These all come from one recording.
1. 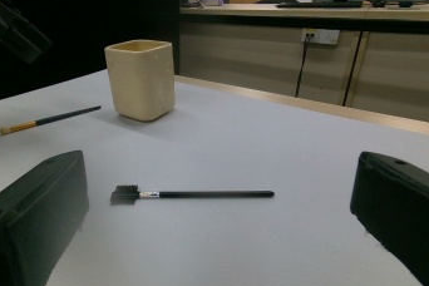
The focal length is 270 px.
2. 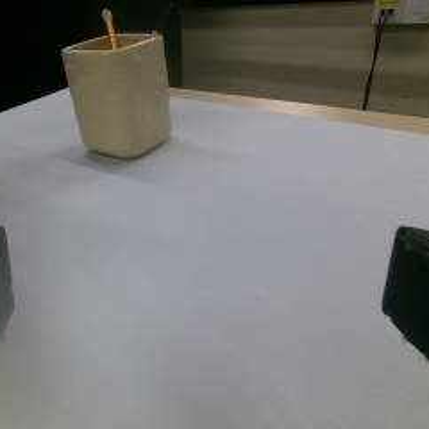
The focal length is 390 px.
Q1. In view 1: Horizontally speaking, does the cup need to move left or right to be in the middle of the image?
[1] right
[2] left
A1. 1

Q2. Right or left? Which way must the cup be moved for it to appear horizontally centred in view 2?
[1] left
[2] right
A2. 2

